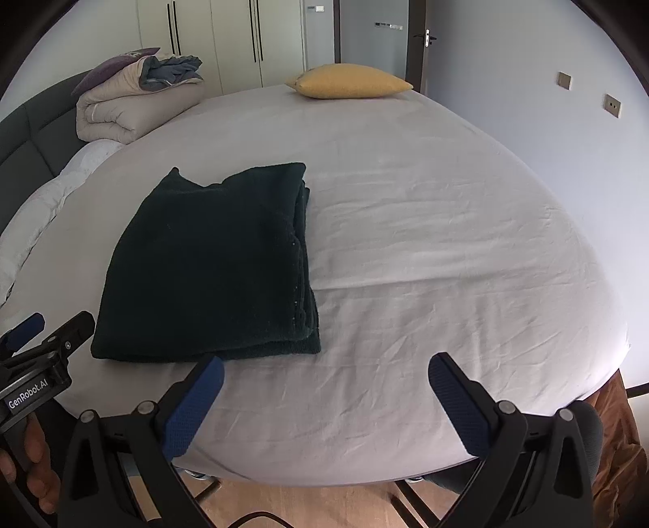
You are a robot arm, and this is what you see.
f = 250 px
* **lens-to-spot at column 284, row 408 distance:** 158mm
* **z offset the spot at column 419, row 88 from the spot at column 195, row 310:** 1656mm
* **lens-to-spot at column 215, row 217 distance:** 217mm
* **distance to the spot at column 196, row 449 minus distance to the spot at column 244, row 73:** -1497mm
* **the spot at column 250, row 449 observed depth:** 142mm
